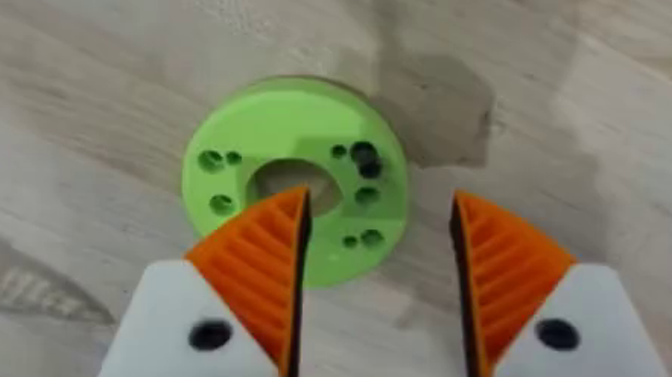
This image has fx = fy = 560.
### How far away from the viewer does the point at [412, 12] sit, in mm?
198

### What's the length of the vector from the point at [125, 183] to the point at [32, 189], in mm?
42

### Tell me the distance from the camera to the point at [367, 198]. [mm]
218

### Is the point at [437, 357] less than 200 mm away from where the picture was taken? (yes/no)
No

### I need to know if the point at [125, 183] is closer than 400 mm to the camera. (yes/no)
Yes

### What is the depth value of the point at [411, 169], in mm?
227

